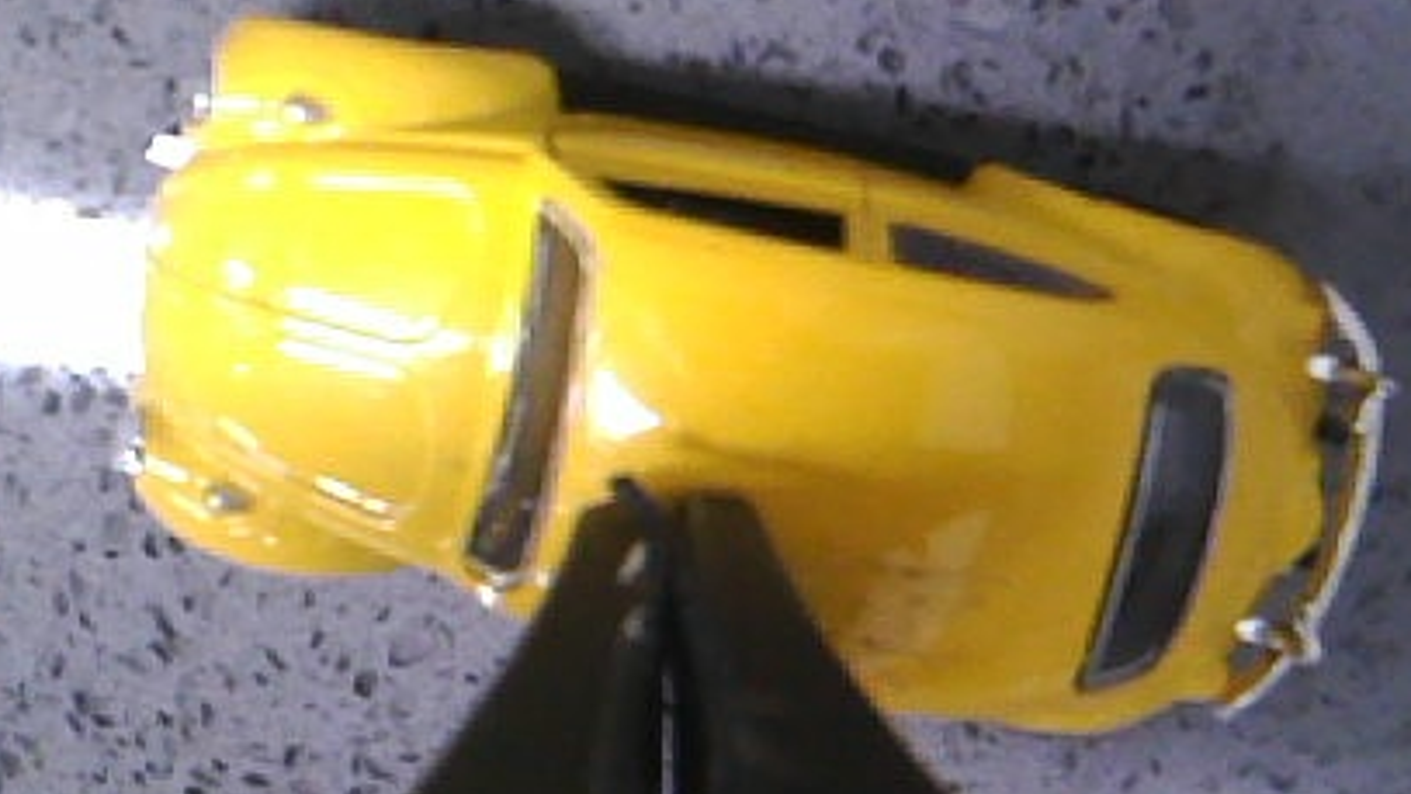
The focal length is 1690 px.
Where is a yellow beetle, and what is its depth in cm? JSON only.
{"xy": [1045, 431], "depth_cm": 12.9}
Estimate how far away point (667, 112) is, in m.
0.164
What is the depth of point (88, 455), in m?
0.168
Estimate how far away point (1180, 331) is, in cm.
13.4
